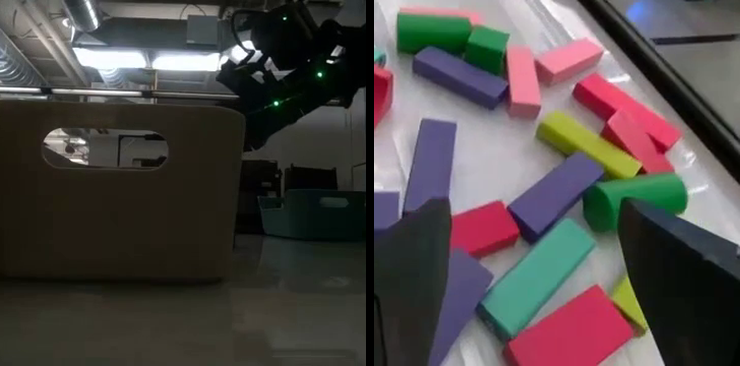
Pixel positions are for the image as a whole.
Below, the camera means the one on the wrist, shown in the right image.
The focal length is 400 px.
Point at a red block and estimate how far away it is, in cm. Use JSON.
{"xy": [482, 226], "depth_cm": 22.8}
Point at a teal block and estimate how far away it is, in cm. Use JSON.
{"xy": [537, 274], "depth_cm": 21.8}
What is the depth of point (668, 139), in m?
0.314
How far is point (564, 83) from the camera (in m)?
0.360
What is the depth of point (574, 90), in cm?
34.6
